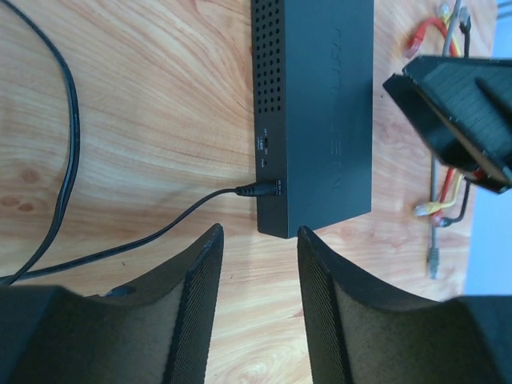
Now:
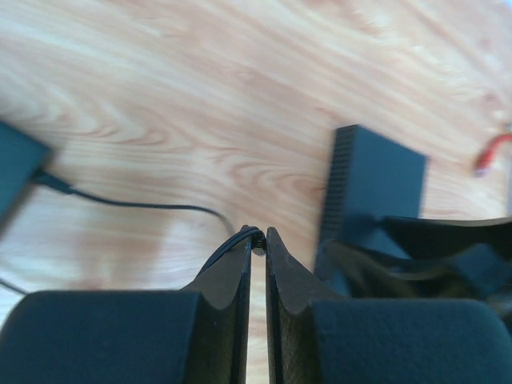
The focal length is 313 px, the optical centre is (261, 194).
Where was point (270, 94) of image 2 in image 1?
out of view
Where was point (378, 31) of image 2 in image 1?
out of view
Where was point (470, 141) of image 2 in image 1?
[400, 13]
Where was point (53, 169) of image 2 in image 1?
out of view
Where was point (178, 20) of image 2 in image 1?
out of view
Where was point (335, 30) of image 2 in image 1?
out of view
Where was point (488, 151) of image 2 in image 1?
[417, 31]
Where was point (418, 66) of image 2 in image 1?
out of view
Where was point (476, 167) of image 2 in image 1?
[405, 48]
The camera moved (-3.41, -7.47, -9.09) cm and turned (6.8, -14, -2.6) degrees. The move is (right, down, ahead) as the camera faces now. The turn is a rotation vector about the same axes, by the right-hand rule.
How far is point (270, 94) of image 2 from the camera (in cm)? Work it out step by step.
Match in image 1: out of view, so can't triangulate
Depth ≈ 23.4 cm
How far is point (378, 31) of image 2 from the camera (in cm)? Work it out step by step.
Match in image 1: out of view, so can't triangulate
Depth ≈ 29.3 cm
